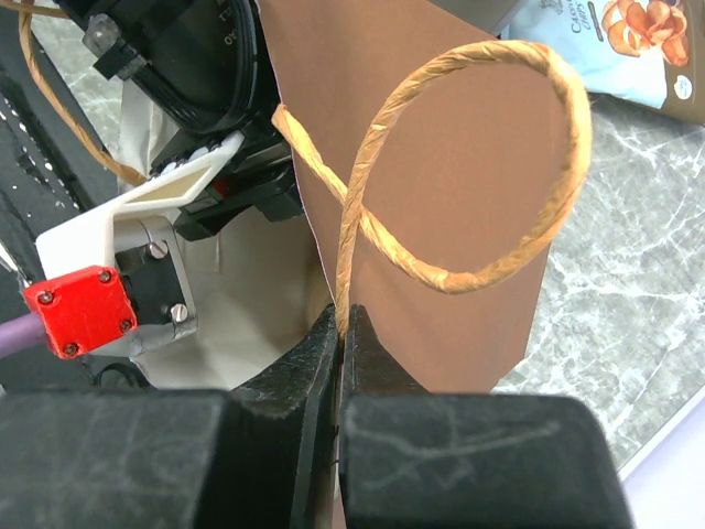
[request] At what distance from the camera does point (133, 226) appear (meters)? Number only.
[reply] 0.127
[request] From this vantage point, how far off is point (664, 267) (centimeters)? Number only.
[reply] 49.3
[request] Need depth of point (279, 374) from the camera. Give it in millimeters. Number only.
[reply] 88
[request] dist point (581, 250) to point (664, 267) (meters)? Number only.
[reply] 0.115
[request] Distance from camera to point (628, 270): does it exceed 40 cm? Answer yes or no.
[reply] yes
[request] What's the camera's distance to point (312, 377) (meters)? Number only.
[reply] 0.086
